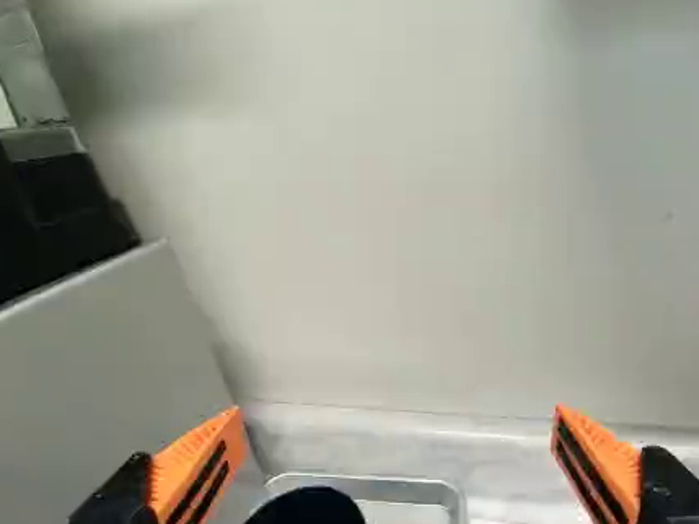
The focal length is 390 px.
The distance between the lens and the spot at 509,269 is 32.3 cm.
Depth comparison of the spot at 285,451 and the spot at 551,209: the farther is the spot at 285,451.
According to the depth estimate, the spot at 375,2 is 29.4 cm from the camera.
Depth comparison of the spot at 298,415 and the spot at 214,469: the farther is the spot at 298,415.
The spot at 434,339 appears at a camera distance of 37.0 cm.
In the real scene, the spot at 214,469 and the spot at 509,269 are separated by 26.8 cm, point to point.
